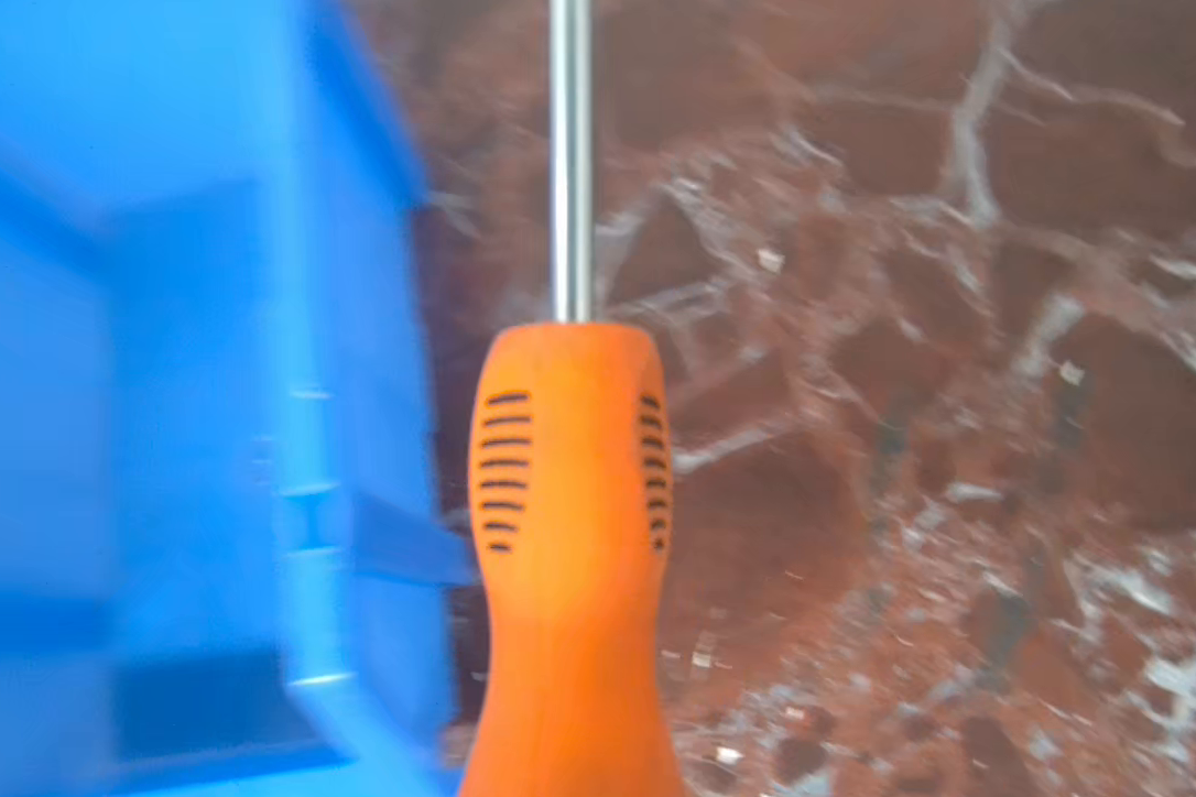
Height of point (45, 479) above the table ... 28 mm
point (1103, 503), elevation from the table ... 0 mm
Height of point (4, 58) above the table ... 76 mm
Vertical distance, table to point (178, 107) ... 40 mm
